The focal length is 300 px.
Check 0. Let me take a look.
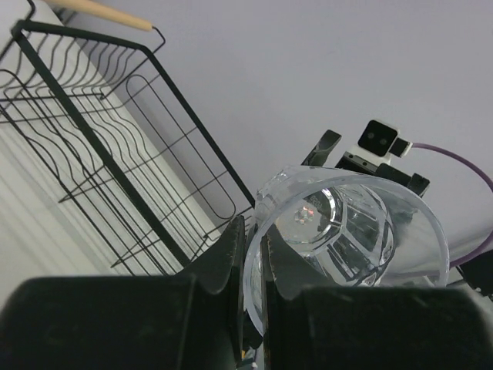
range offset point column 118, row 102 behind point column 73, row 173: 19.3 centimeters
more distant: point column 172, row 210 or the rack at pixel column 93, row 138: point column 172, row 210
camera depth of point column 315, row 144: 72.1 centimeters
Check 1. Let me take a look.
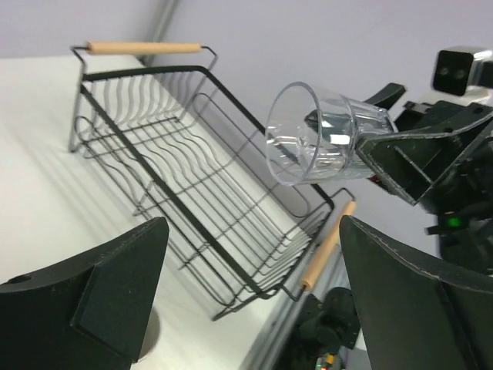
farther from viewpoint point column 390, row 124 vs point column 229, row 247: point column 229, row 247
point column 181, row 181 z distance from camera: 63.1 centimeters
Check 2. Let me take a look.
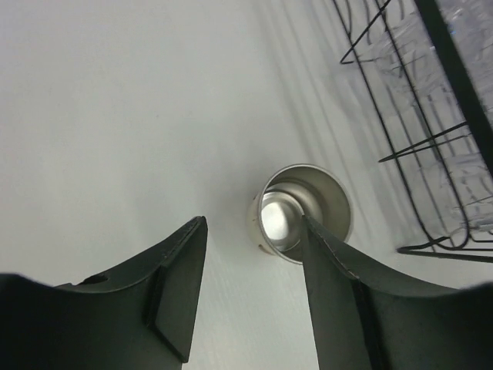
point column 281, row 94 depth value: 33.7 centimeters
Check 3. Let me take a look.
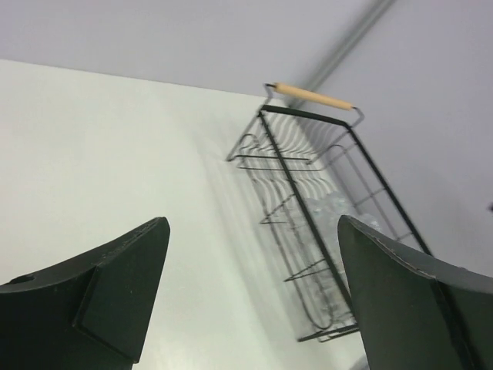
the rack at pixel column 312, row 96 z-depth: 62.7 centimeters
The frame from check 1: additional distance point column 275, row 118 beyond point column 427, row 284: 19.6 centimeters
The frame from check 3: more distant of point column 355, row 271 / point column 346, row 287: point column 346, row 287
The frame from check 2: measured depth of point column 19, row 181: 26.8 centimeters
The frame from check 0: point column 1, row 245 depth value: 35.1 centimeters
